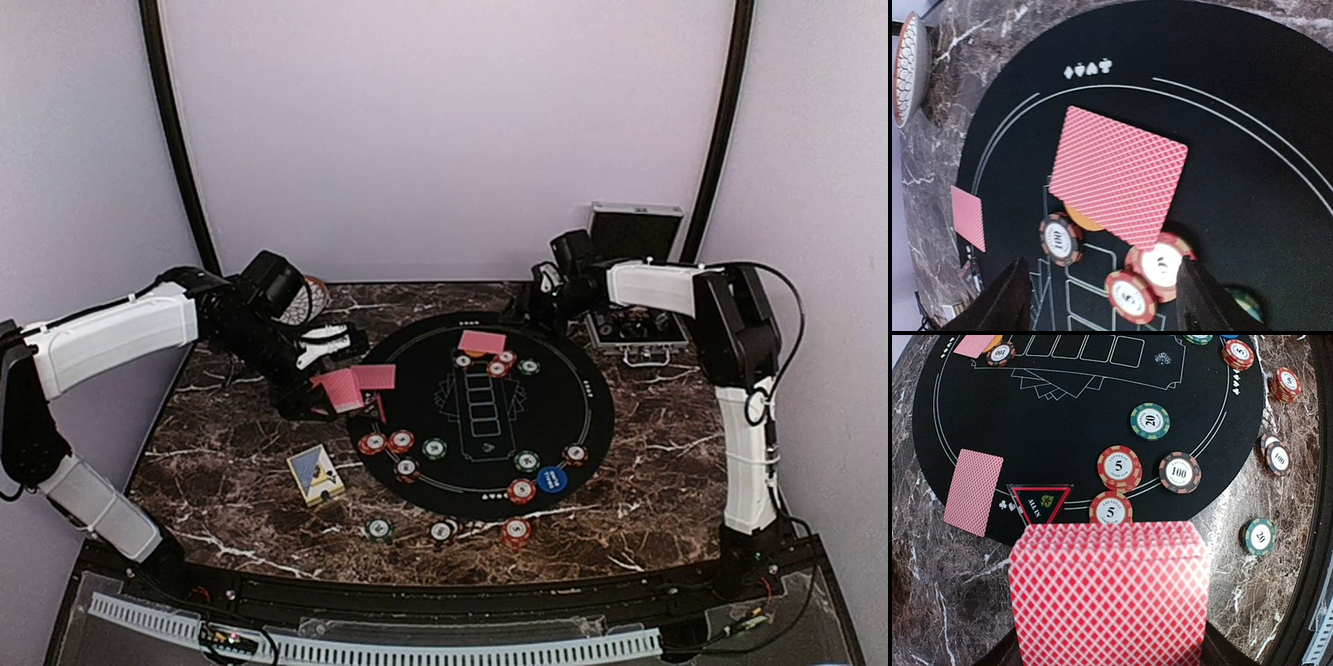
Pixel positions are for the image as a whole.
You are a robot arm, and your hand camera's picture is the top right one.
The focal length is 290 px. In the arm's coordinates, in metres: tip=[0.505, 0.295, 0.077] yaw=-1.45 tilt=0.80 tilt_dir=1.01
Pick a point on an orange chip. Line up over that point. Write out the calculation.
Orange chip: at (1085, 221)
Where the gripper would land: (1181, 228)
Offset right in the picture ~ -0.065 m
Offset up in the picture ~ -0.006 m, after correcting for the viewing angle (in raw pixels, the point is above the landing spot)
Picture right, in the arm's axes = (cos(yaw), sin(yaw)) = (cos(-1.45), sin(-1.45)) = (0.121, -0.993)
Picture up, in the arm's axes = (-sin(yaw), cos(yaw)) = (0.993, 0.121)
Move = offset right * picture right + offset up * picture up = -0.065 * (0.121, -0.993) + (-0.006) * (0.993, 0.121) = (-0.014, 0.064) m
New position = tip + move = (0.505, 0.295) + (-0.014, 0.064) = (0.491, 0.359) m
Distance to move = sqrt((-0.014)**2 + 0.064**2) = 0.066 m
Lined up before the move (within 0.02 m)? 0.066 >= 0.02, so no
